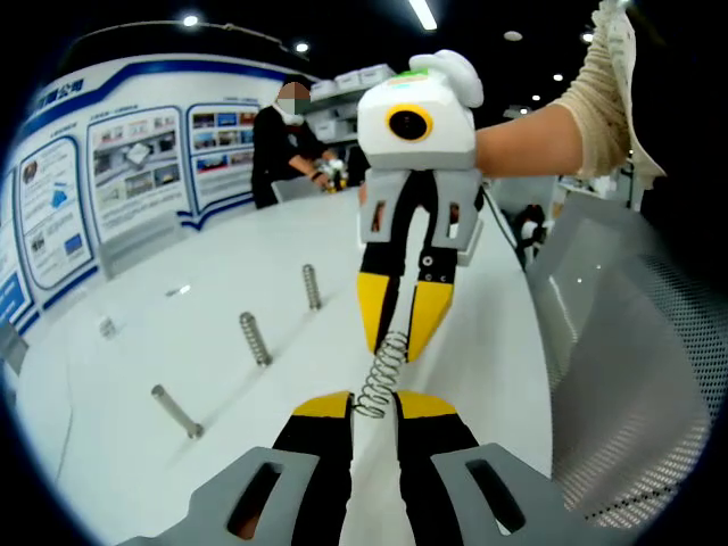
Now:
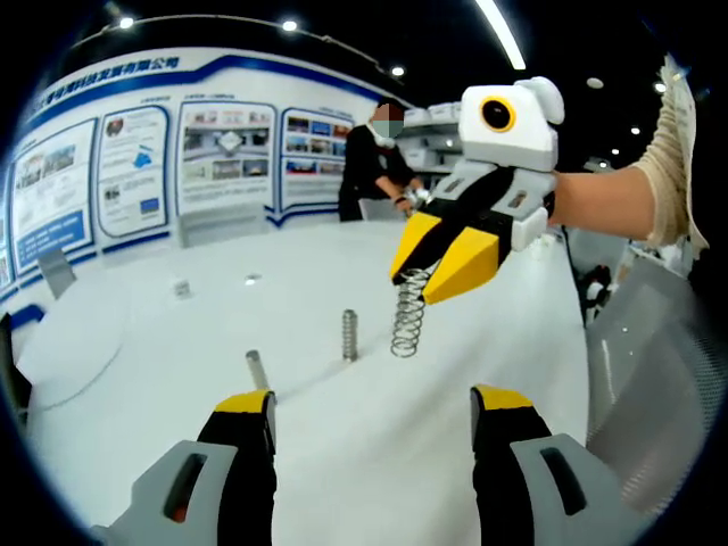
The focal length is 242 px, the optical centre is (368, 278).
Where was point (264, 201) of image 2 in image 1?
[179, 207]
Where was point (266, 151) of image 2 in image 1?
[175, 155]
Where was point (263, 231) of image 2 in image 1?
[181, 240]
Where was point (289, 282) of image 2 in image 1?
[203, 290]
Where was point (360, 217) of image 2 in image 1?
[275, 201]
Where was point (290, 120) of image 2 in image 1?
[195, 117]
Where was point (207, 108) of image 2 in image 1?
[112, 125]
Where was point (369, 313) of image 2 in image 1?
[282, 304]
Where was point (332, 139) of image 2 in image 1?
[239, 127]
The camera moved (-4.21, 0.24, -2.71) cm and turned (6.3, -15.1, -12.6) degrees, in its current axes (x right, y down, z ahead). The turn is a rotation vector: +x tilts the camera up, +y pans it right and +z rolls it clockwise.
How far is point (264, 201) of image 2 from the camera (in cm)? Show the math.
Match in image 1: (179, 207)
Lens distortion: too large to triangulate
Depth: about 204.4 cm
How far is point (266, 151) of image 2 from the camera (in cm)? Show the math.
Match in image 1: (175, 155)
Lens distortion: too large to triangulate
Depth: about 188.7 cm
